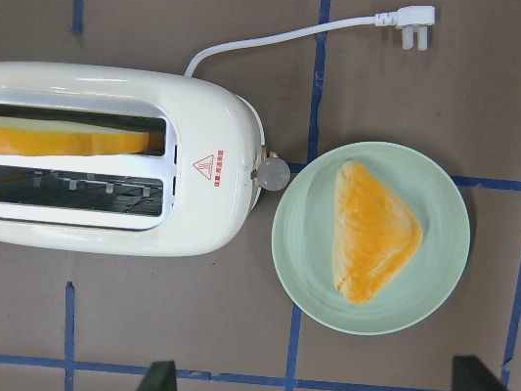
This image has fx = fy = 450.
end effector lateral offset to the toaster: 130 millimetres to the left
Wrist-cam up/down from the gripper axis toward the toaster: Up
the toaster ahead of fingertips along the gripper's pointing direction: 161 millimetres
